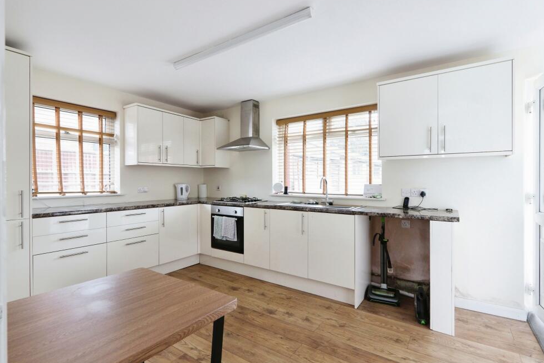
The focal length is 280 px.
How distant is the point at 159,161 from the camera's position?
13.0 ft

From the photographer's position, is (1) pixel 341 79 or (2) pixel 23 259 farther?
(1) pixel 341 79

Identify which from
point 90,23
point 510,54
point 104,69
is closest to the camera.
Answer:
point 90,23

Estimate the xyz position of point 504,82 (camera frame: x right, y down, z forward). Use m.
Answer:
(1.99, -0.85, 2.39)

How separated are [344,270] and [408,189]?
1.15 m

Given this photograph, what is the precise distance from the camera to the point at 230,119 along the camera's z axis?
4690 mm

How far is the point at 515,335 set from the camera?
232cm

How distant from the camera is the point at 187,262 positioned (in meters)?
4.09

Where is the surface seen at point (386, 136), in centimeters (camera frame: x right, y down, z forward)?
(119, -46, 290)

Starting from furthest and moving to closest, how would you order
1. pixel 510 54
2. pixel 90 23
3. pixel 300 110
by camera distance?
1. pixel 300 110
2. pixel 510 54
3. pixel 90 23

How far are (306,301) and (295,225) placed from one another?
812mm

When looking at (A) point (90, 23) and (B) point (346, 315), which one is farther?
(B) point (346, 315)

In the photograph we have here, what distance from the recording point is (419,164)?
10.0 feet

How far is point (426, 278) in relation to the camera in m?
3.03

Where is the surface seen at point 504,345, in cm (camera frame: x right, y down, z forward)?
(181, 128, 217)

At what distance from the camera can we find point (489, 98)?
8.04ft

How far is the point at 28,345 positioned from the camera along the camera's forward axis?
84 cm

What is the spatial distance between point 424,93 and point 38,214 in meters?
3.83

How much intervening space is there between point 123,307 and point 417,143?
2747mm

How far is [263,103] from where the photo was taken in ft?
14.2

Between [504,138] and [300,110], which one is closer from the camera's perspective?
[504,138]

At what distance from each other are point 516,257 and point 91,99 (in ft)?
16.3

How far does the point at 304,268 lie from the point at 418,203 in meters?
1.44
